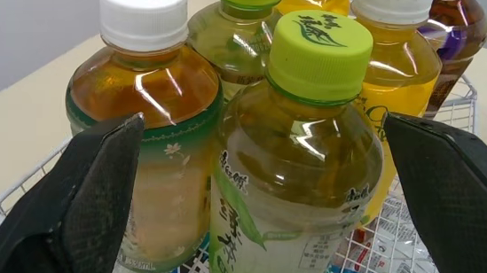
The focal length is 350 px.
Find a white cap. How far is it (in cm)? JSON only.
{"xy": [141, 4], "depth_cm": 11.6}
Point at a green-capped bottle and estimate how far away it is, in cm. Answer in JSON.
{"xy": [297, 168], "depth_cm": 11.3}
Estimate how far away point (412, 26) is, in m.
0.147
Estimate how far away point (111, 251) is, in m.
0.074
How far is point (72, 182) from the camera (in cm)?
6.3
